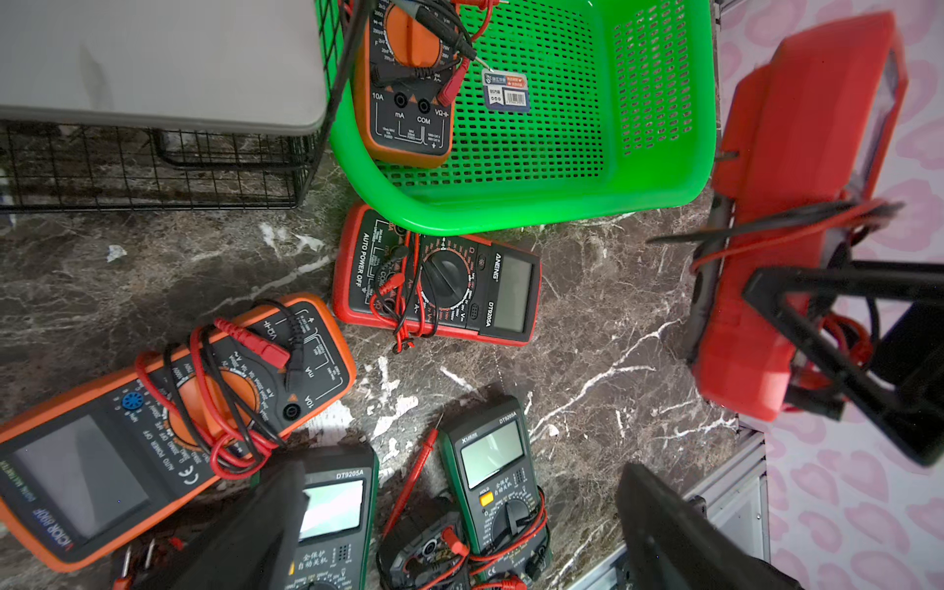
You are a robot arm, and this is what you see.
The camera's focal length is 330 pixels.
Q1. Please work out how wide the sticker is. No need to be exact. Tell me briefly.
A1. About 36 mm.

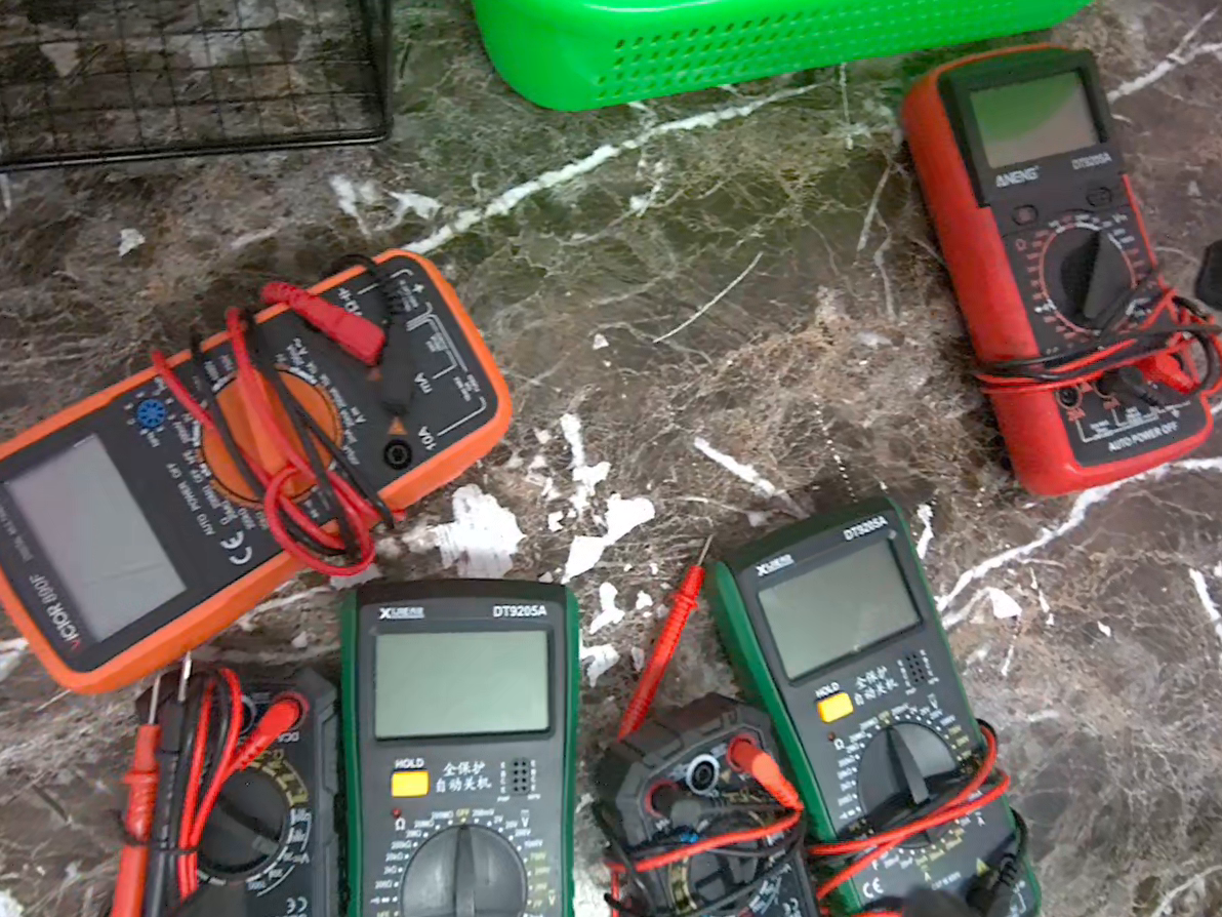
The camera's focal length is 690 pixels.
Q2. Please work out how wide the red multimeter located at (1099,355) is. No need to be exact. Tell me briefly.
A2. About 89 mm.

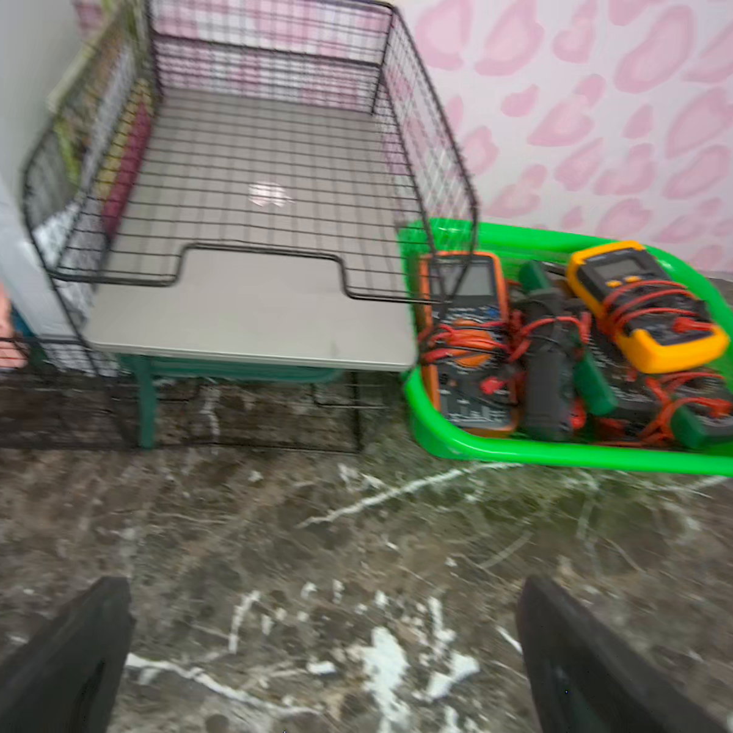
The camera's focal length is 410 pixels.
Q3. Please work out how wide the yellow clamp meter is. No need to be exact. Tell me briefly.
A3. About 74 mm.

